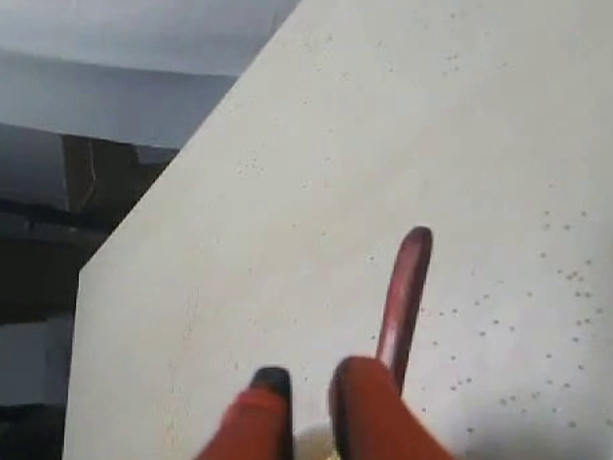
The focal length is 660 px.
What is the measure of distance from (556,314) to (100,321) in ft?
2.161

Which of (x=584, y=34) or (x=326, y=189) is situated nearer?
(x=584, y=34)

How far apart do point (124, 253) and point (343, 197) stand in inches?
17.42

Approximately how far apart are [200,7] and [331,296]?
38.4 cm

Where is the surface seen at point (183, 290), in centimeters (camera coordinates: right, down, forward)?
(-10.6, 5.3, 56.8)

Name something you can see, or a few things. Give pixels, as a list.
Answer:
- spoon handle (406,293)

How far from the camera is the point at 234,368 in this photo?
45.6 cm

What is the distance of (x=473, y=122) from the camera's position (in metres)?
0.289

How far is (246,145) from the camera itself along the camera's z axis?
0.499 meters

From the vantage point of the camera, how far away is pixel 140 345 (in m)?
0.643

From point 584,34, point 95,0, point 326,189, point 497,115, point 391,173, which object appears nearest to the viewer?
point 584,34

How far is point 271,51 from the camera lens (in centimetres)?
48.5

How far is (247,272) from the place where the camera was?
46.2 cm

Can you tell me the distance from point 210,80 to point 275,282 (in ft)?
1.319

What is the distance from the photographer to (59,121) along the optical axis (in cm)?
75.3

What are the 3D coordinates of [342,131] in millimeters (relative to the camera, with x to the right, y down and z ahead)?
(21, -57, 383)

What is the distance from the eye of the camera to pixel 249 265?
0.462 m

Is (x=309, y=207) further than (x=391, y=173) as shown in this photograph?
Yes
